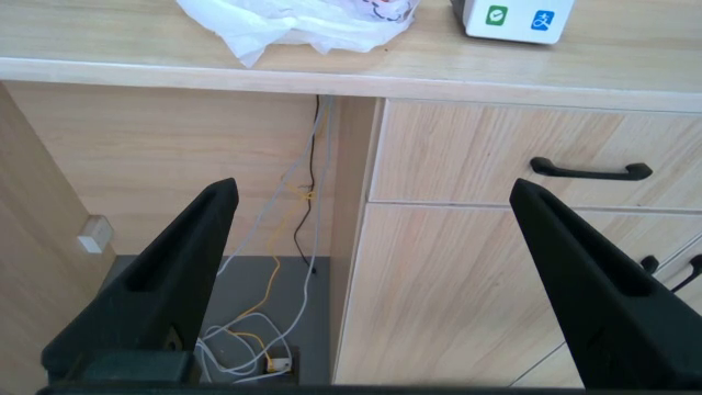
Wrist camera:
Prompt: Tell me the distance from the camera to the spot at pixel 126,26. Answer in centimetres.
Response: 32.3

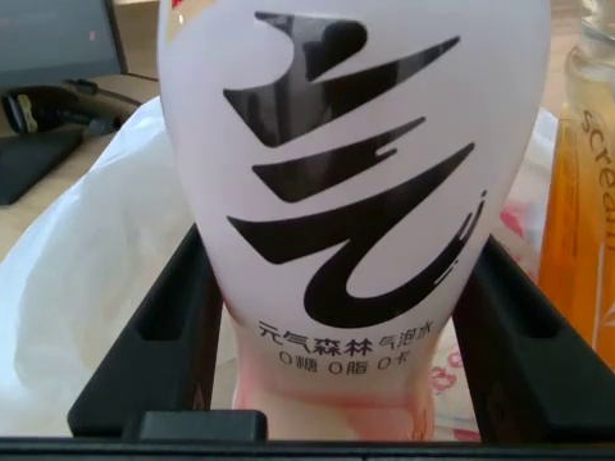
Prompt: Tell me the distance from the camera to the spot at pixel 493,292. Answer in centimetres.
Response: 9.0

